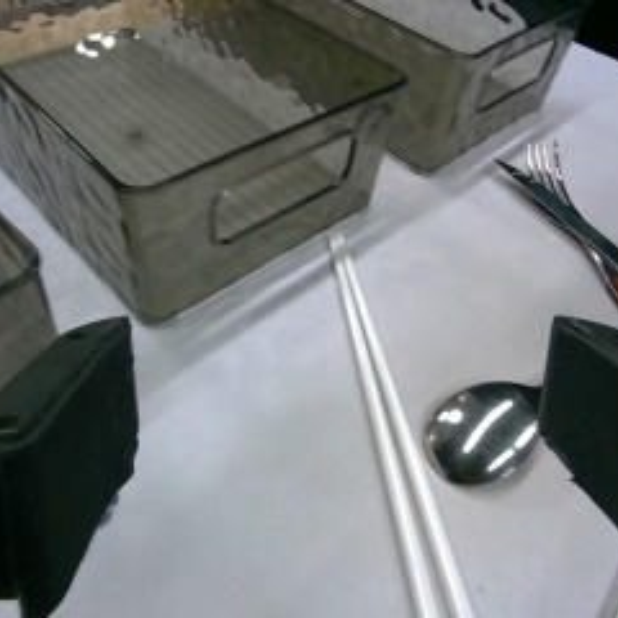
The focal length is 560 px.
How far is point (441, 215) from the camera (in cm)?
32.1
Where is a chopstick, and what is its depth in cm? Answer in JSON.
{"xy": [377, 382], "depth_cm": 24.2}
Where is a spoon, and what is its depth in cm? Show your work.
Pixel: (482, 423)
Opposite edges: (482, 384), (482, 482)
Apparent size = 482 - 384 = 98 px
Physical size: about 3.9 cm
Distance = focal length * physical size / apparent size = 560 * 3.9 / 98 = 22.3 cm
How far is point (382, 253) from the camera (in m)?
0.295
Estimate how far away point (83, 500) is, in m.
0.077
